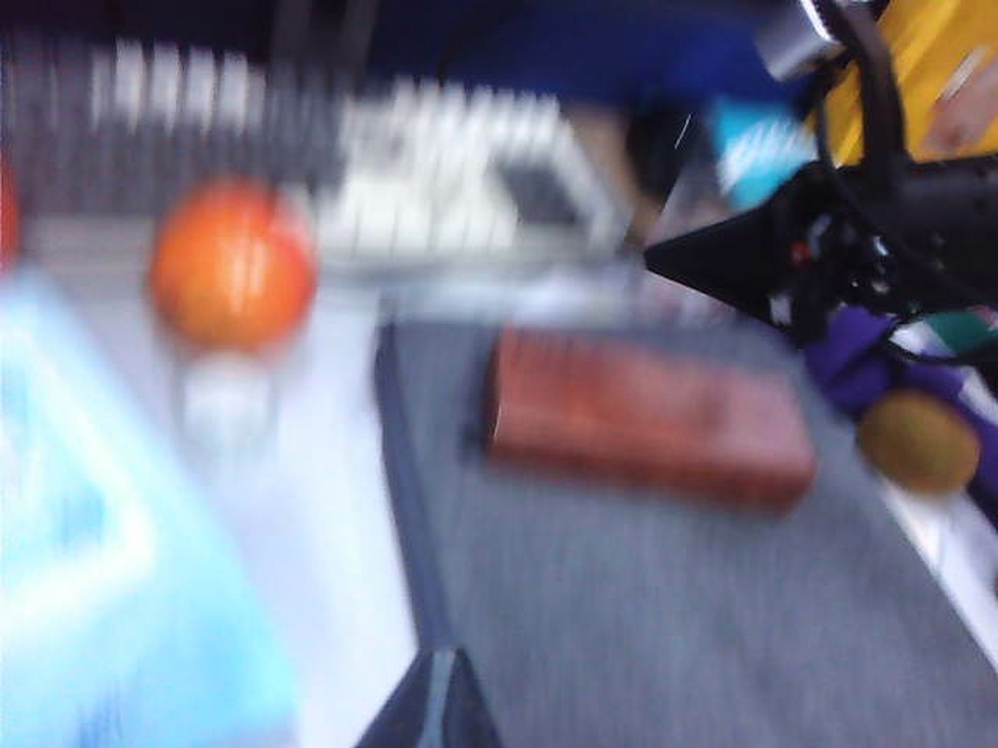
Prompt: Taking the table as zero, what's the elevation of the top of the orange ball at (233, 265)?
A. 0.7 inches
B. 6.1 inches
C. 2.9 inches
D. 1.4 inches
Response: C.

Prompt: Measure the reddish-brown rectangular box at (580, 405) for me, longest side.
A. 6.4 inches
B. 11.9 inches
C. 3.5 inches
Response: A.

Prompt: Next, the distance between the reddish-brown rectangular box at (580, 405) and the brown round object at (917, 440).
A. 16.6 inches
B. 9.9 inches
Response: B.

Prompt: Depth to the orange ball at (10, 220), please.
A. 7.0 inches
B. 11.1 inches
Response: B.

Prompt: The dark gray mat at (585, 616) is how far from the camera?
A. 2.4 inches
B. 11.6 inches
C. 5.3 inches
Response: B.

